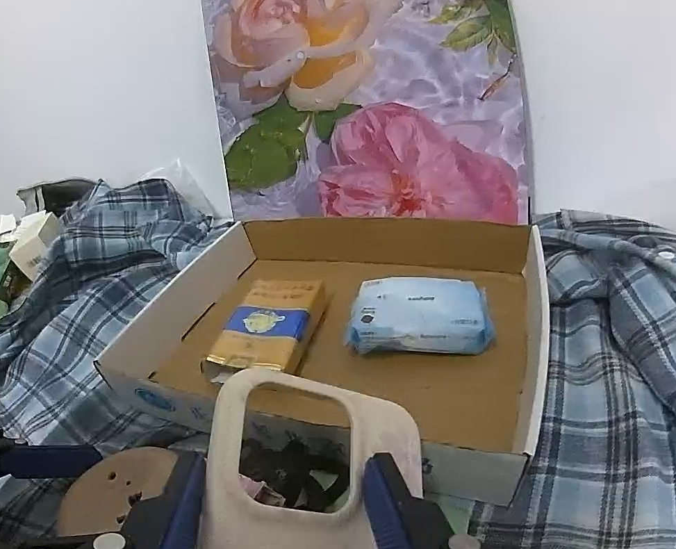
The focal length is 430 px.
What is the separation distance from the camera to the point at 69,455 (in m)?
0.18

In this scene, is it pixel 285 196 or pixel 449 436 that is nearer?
pixel 449 436

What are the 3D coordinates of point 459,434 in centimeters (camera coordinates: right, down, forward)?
(6.0, 7.4, 18.8)

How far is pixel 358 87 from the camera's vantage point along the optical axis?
346 millimetres

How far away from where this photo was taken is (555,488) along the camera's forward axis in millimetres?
151

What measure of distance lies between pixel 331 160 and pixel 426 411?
0.25 metres

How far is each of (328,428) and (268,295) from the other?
13.9cm

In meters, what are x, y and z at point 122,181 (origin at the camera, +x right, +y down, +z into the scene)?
(-0.317, -0.154, 0.580)

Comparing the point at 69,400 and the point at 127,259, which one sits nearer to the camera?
the point at 69,400

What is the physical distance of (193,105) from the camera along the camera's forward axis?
0.47 m

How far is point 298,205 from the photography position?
410mm

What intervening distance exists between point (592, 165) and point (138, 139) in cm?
54.6

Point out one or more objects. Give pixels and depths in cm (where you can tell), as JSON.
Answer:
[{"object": "cardboard box", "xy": [532, 375]}, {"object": "floral board", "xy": [366, 83], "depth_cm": 34.2}]

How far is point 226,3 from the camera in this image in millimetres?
369

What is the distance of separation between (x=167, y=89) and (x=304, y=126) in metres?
0.22

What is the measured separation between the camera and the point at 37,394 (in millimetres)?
273

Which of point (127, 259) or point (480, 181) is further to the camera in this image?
point (127, 259)

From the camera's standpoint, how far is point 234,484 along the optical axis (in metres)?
0.11
